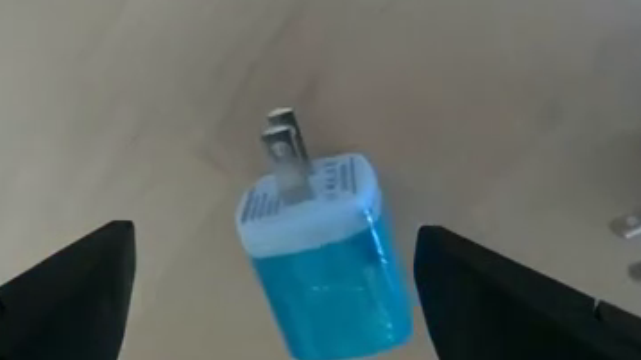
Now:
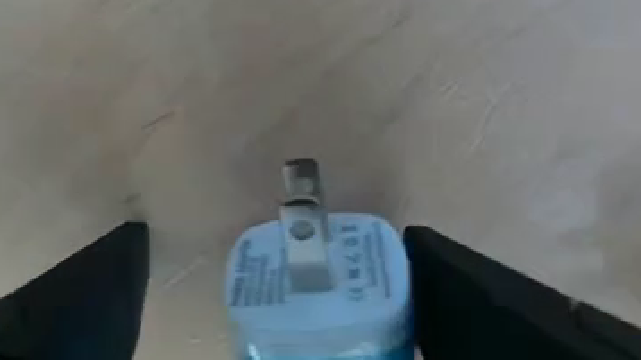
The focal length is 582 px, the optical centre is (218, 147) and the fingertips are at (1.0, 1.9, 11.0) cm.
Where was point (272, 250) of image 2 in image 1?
[270, 189]
